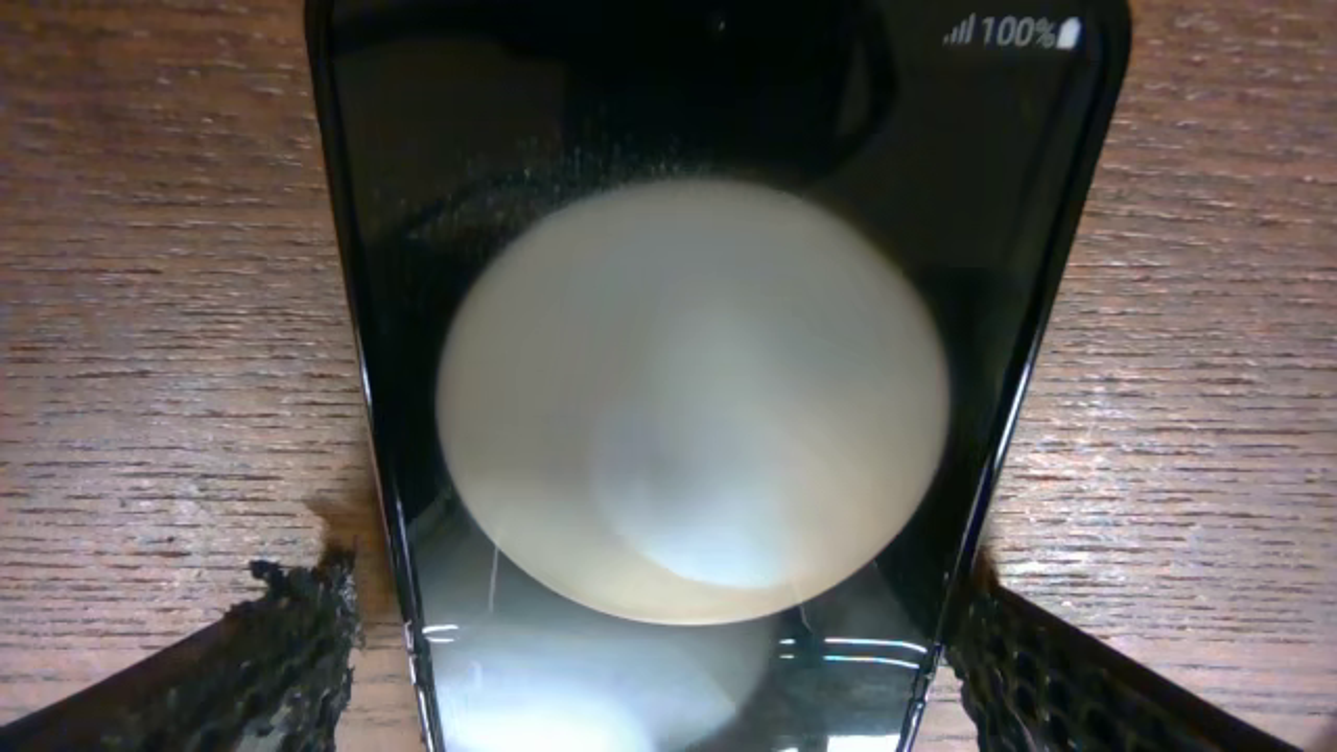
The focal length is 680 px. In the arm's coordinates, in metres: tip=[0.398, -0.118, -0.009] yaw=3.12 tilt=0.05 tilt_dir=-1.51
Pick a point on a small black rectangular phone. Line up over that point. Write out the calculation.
Small black rectangular phone: pixel (911, 111)
Spot straight below the gripper: (662, 617)
Offset right in the image ≈ 0.024 m
Offset up in the image ≈ 0.067 m
Image right, in the arm's axes = (cos(yaw), sin(yaw)) = (cos(3.12), sin(3.12)) = (-1.000, 0.022)
Image up, in the arm's axes = (-sin(yaw), cos(yaw)) = (-0.022, -1.000)
Move = offset right × image right + offset up × image up = 0.024 × (-1.000, 0.022) + 0.067 × (-0.022, -1.000) = (-0.025, -0.066) m
Goal = tip + move = (0.398, -0.118) + (-0.025, -0.066) = (0.373, -0.184) m
Length of the move = √((-0.025)² + (-0.066)²) = 0.071 m
Lined up before the move (within 0.02 m)? 0.071 ≥ 0.02, so no
